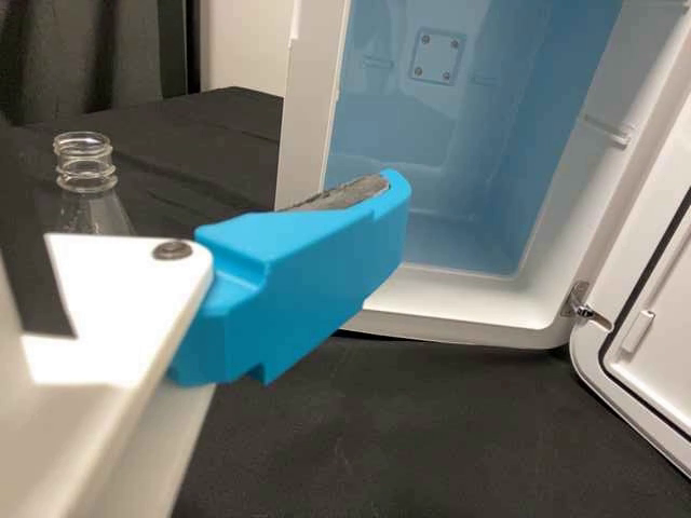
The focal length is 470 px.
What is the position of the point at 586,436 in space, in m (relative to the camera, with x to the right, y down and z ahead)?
(0.177, 0.128, 0.345)

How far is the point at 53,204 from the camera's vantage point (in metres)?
0.52

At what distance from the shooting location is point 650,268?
330 millimetres

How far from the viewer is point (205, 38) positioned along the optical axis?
40.04 inches

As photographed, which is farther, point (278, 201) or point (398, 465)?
point (278, 201)

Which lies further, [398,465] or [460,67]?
[460,67]

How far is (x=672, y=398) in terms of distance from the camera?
331 mm

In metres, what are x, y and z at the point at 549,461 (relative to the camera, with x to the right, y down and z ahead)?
(0.140, 0.136, 0.322)

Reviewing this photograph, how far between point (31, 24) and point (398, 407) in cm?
88.7

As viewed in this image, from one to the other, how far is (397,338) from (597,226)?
17.8 cm

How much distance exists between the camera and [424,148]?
505 millimetres

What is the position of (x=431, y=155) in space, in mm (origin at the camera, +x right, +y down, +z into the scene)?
(97, -113, 511)

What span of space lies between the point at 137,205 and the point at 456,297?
0.38 meters

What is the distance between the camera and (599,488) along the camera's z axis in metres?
0.31

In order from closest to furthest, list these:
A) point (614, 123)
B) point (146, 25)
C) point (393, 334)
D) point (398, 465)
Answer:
point (398, 465) < point (614, 123) < point (393, 334) < point (146, 25)

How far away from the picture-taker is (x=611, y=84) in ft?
1.12

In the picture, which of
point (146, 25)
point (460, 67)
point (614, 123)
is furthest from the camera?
point (146, 25)

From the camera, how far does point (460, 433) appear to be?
332 mm

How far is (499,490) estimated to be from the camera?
0.982ft

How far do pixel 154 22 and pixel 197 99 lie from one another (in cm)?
18.4

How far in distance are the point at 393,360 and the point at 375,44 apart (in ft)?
0.96

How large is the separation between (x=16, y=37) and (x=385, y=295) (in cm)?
80.4

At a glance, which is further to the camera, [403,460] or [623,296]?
[623,296]
